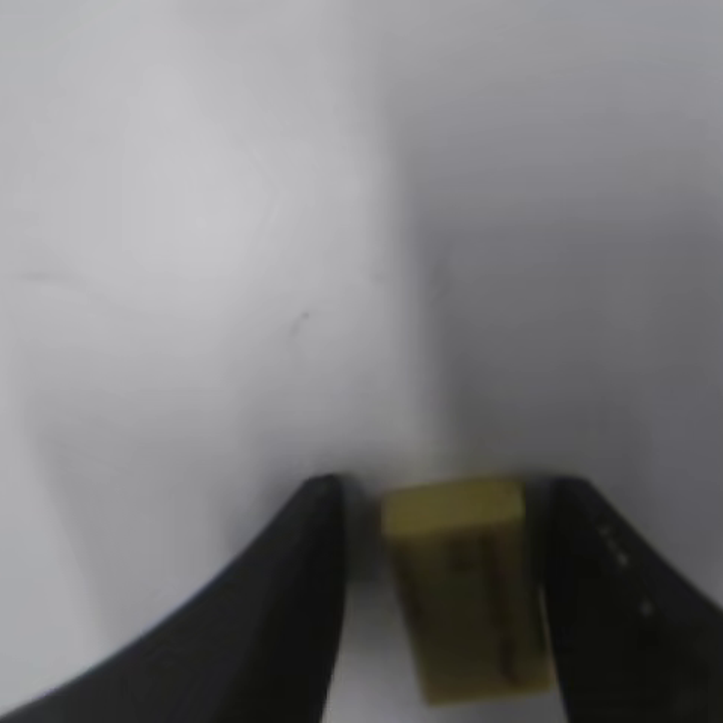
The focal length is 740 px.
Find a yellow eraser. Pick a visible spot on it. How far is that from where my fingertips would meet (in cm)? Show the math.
Where the fingertips would meet: pixel (443, 530), depth ≈ 12.0 cm
Yellow eraser: pixel (454, 535), depth ≈ 10.6 cm
Ahead = object depth - fingertip depth = 10.6 - 12.0 = -1.4 cm
Right of the fingertips ≈ 0.1 cm
Down from the fingertips ≈ -0.3 cm
Distance = √(ahead² + right² + down²) = √((-1.4)² + 0.1² + (-0.3)²) = 1.4 cm
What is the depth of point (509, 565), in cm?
10.8
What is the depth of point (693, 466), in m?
0.115
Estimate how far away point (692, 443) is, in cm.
11.4
